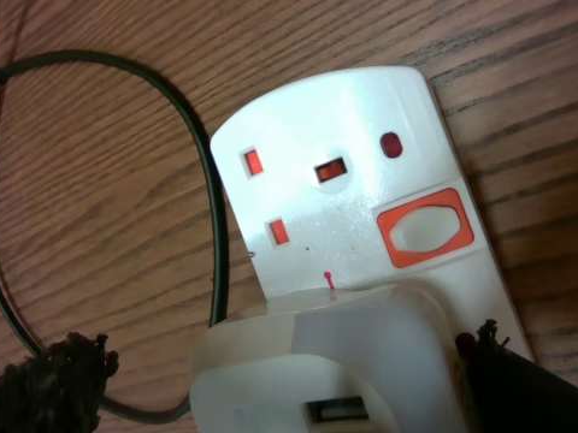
<question>Taking 10 centimeters as the threshold, is the point at (31, 194) beyond it from the camera?
(1) Yes
(2) No</question>
<answer>(1) Yes</answer>
<question>Can you tell how far the white plug block seen at (328, 354) is from the camera?
(1) 5.6 centimeters
(2) 7.8 centimeters</question>
<answer>(2) 7.8 centimeters</answer>
<question>Along the viewing direction, how far away is the red-framed switch seen at (424, 231)?
(1) 5.2 centimeters
(2) 10.0 centimeters</question>
<answer>(2) 10.0 centimeters</answer>
<question>How far does the camera sit from the point at (515, 23)?
(1) 10.5 centimeters
(2) 5.5 centimeters</question>
<answer>(1) 10.5 centimeters</answer>
<question>Work out how far the point at (9, 49) is from the camera's viewpoint.
(1) 6.4 centimeters
(2) 19.6 centimeters
(3) 11.2 centimeters</question>
<answer>(2) 19.6 centimeters</answer>
<question>Between the point at (306, 194) and the point at (169, 366), which is further from where the shot was taken?
(1) the point at (169, 366)
(2) the point at (306, 194)</question>
<answer>(1) the point at (169, 366)</answer>
<question>Roughly how much farther back than the point at (284, 355) is the point at (260, 106)?
(1) 3.0 centimeters
(2) 6.5 centimeters</question>
<answer>(1) 3.0 centimeters</answer>
